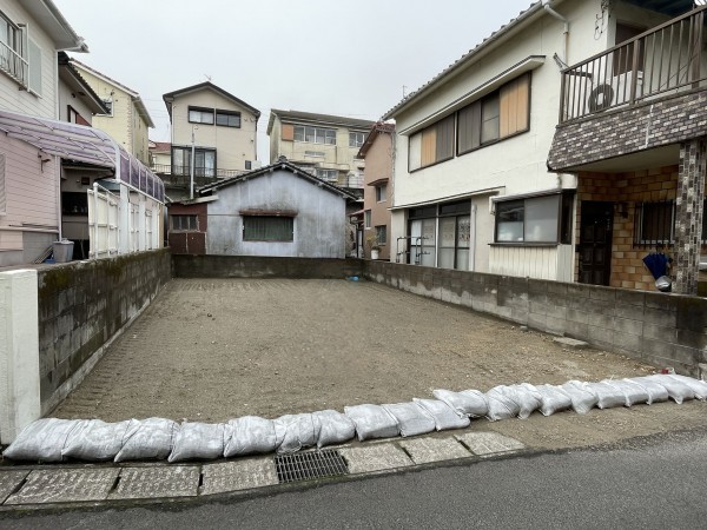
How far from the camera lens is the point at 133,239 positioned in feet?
28.5

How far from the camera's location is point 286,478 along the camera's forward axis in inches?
103

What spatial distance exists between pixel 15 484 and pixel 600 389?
461 cm

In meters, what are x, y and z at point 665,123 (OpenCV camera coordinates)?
(3.93, -1.79, 5.18)

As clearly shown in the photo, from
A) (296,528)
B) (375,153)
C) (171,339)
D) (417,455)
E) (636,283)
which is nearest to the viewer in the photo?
(296,528)

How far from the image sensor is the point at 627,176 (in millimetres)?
7359

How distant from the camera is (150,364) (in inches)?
186

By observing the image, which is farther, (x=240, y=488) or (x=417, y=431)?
(x=417, y=431)

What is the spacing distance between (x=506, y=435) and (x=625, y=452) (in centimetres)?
81

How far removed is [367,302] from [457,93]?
19.4ft

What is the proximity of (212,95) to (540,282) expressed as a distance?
27137 mm

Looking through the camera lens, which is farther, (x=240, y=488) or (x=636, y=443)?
(x=636, y=443)

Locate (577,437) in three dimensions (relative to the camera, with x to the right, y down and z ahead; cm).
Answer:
(176, 135, 321)

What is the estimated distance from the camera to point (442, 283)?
10.3 m

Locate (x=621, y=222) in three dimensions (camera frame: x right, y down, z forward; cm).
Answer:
(488, -78, 746)

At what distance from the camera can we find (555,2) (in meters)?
7.30

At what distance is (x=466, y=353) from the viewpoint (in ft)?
18.2

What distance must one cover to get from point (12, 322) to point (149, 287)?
6.57 metres

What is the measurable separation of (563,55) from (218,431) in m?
8.26

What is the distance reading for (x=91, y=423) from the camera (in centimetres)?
289

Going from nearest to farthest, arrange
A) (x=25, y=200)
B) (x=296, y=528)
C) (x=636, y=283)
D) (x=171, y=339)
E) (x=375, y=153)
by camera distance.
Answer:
1. (x=296, y=528)
2. (x=171, y=339)
3. (x=636, y=283)
4. (x=25, y=200)
5. (x=375, y=153)

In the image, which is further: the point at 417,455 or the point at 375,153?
the point at 375,153

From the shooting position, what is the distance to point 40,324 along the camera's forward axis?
3170 mm
